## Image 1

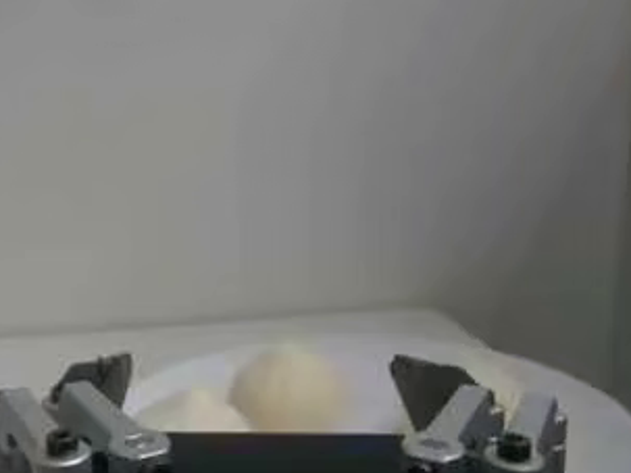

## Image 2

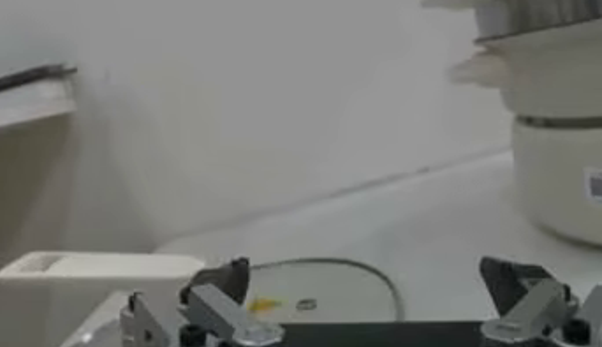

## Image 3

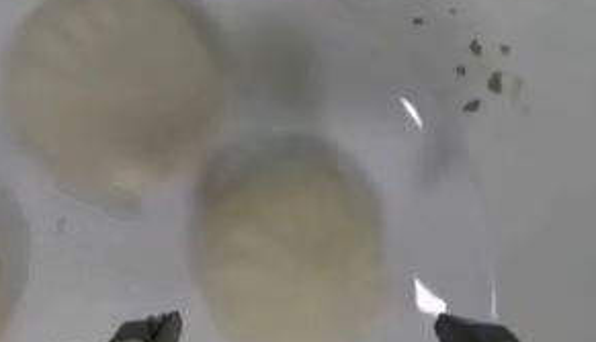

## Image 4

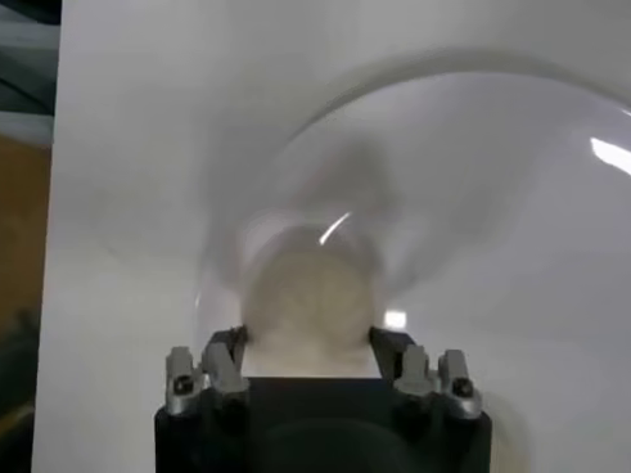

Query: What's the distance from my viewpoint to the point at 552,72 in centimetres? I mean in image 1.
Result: Approximately 73.5 centimeters
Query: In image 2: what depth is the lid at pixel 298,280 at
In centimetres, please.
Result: Approximately 50.4 centimeters
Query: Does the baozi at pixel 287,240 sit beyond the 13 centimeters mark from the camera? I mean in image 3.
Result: Yes
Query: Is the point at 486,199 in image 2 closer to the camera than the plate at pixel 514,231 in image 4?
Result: No
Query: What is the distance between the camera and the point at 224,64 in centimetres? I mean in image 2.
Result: Approximately 75.8 centimeters
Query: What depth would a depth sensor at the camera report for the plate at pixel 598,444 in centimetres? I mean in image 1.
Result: Approximately 37.7 centimeters
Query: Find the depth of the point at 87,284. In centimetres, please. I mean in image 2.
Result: Approximately 40.8 centimeters
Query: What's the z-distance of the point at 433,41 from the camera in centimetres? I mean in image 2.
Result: Approximately 71.3 centimeters
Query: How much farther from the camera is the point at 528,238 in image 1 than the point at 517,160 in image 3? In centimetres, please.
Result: 42.7 centimeters
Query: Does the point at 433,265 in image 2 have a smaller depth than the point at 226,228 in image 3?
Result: No
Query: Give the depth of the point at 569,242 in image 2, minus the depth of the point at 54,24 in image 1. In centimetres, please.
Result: -19.1 centimeters
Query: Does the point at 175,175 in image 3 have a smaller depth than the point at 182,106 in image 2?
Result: Yes
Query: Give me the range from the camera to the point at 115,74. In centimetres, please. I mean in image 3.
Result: Approximately 26.7 centimeters
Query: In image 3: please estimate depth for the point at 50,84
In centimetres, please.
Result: Approximately 25.8 centimeters
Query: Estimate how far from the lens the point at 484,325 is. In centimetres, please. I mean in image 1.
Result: Approximately 78.0 centimeters
